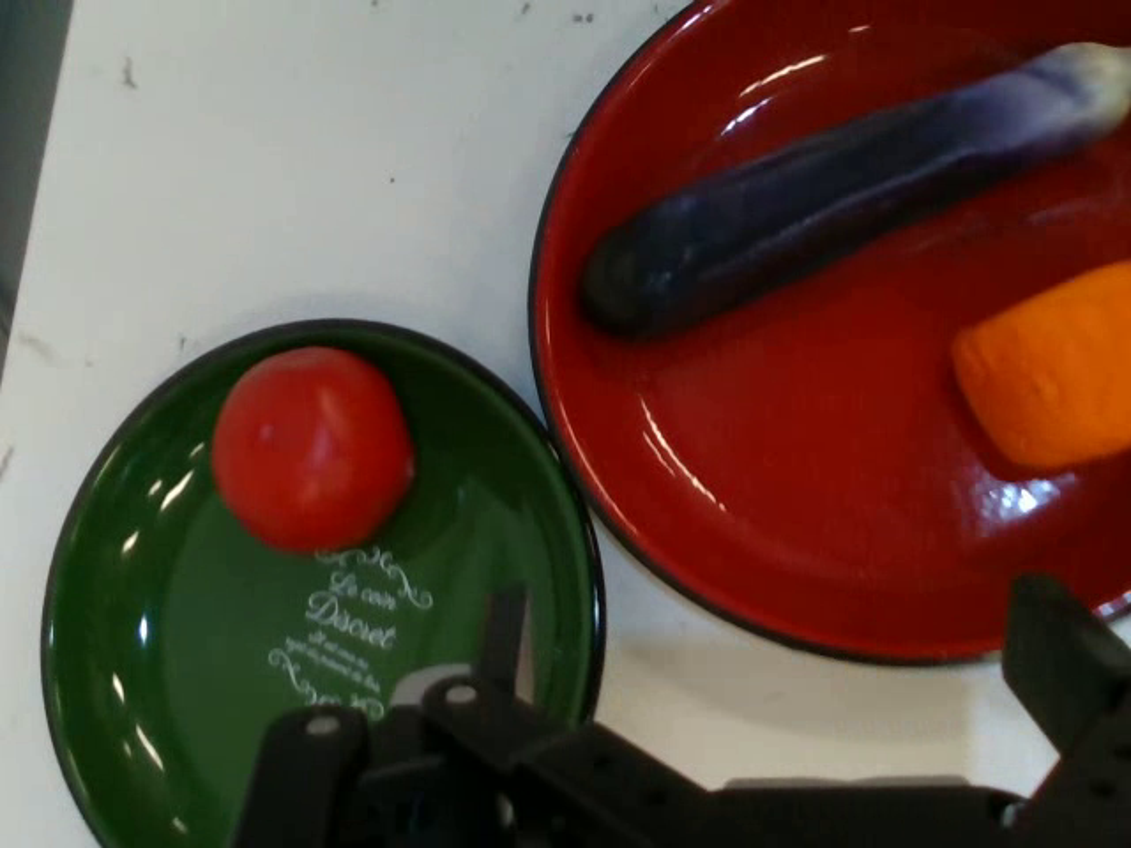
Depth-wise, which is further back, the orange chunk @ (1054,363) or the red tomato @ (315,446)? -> The more distant is the red tomato.
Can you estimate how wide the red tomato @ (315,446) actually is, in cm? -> I'd say 7.0 cm.
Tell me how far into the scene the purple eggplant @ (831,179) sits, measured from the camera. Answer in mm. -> 350 mm.
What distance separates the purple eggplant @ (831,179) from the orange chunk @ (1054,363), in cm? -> Straight line: 9.3 cm.
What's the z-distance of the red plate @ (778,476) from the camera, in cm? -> The camera is 37.7 cm from the red plate @ (778,476).
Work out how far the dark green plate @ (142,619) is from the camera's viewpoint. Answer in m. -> The camera is 0.428 m from the dark green plate @ (142,619).
